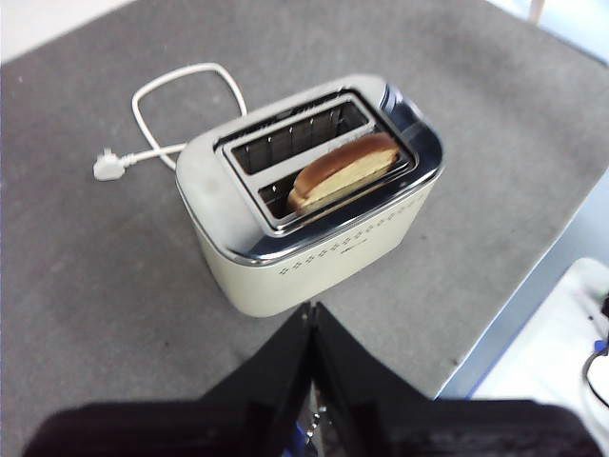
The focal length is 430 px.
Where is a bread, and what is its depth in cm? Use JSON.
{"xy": [360, 161], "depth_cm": 36.2}
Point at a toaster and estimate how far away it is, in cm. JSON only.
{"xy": [271, 256], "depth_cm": 35.8}
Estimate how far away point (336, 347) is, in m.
0.10
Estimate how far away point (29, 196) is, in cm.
56.1
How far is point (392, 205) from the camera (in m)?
0.40
